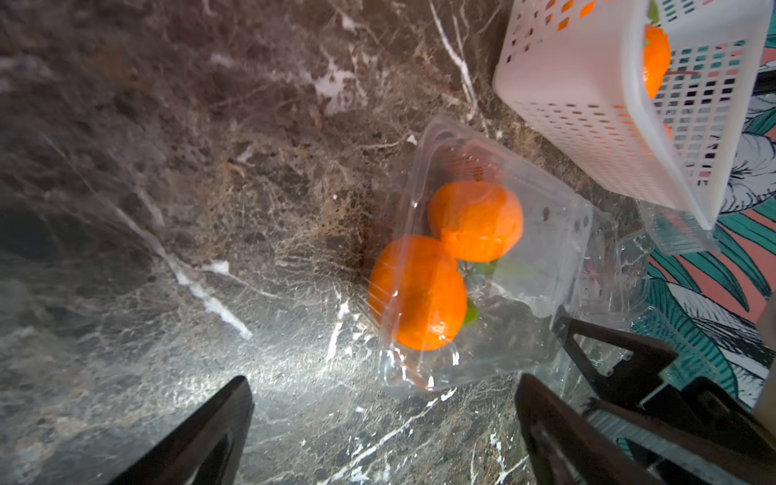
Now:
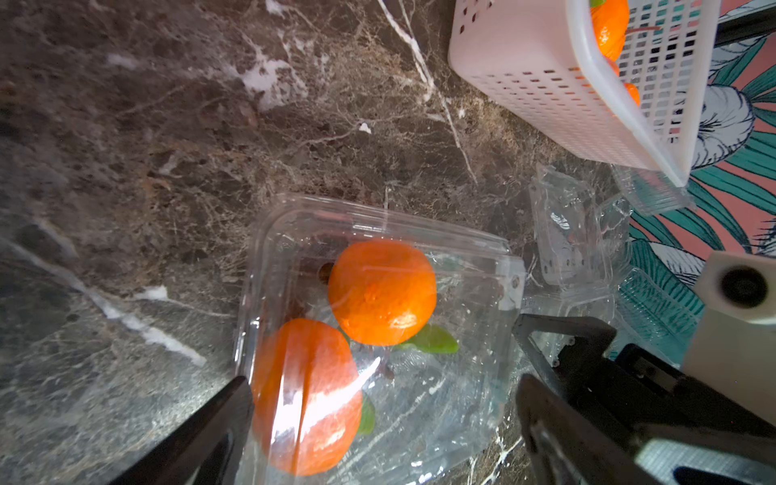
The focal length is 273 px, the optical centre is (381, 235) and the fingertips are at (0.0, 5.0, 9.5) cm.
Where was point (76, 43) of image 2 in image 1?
[189, 42]
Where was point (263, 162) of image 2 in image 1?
[322, 160]
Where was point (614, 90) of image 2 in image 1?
[655, 129]
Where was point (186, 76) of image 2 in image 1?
[270, 78]
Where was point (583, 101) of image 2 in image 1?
[620, 136]
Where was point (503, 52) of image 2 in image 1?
[549, 83]
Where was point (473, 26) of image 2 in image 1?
[522, 56]
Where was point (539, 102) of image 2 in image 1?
[576, 133]
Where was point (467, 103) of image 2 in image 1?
[505, 126]
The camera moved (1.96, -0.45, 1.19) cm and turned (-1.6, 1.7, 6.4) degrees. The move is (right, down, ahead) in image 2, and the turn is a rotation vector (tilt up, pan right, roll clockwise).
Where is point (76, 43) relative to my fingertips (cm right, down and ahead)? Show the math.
Same point in image 1: (189, 42)
Lens distortion: small
With the camera's turn undone = (189, 42) rotated by (1.6, -1.7, -6.4) degrees = (151, 50)
Disparity in x = 151 − 76 = 75 px
Pixels from centre = 151 − 381 = -230 px
Depth = (focal length × move right − pixels from centre × move ahead) ÷ disparity = (273 × 1.96 − (-230) × 1.19) ÷ 75 = (535.08 − (-273.7)) ÷ 75 = 808.78 ÷ 75 = 10.8 cm
Right of the camera ≈ -12.1 cm
Down from the camera ≈ -7.2 cm
Offset = (right, down, depth) − fingertips = (-12.1, -7.2, 10.8) − (0.0, 5.0, 9.5) = (-12.1, -12.2, 1.3) cm
If I closed now, would that point be between the fingertips? no
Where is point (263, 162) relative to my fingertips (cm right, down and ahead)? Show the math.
Same point in image 1: (322, 160)
Lens distortion: small
With the camera's turn undone = (322, 160) rotated by (1.6, -1.7, -6.4) degrees = (304, 159)
Disparity in x = 304 − 263 = 41 px
Pixels from centre = 304 − 381 = -77 px
Depth = (focal length × move right − pixels from centre × move ahead) ÷ disparity = (273 × 1.96 − (-77) × 1.19) ÷ 41 = (535.08 − (-91.63)) ÷ 41 = 626.71 ÷ 41 = 15.3 cm
Right of the camera ≈ -6.6 cm
Down from the camera ≈ -3.8 cm
Offset = (right, down, depth) − fingertips = (-6.6, -3.8, 15.3) − (0.0, 5.0, 9.5) = (-6.6, -8.8, 5.8) cm
If I closed now, would that point be between the fingertips? no
